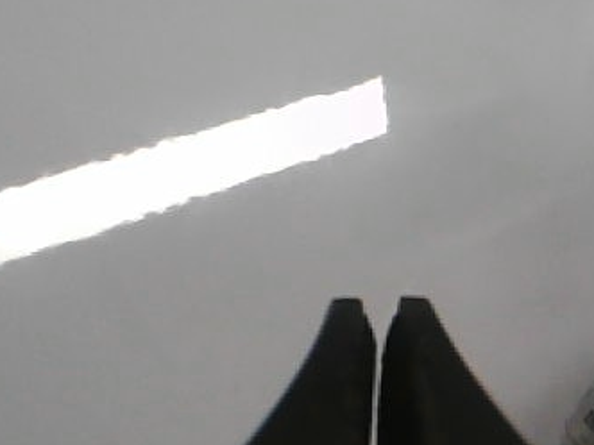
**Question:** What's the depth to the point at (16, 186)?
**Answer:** approx. 32.1 cm

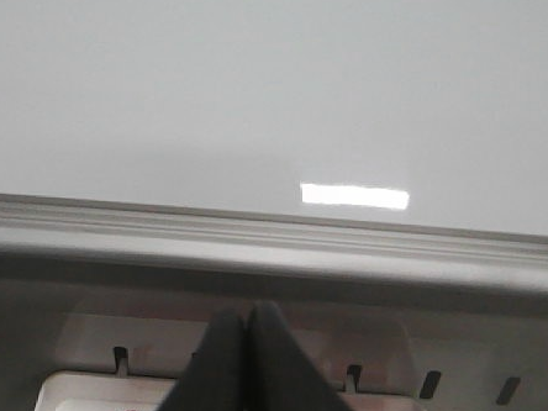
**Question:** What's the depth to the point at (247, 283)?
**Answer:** approx. 21.3 cm

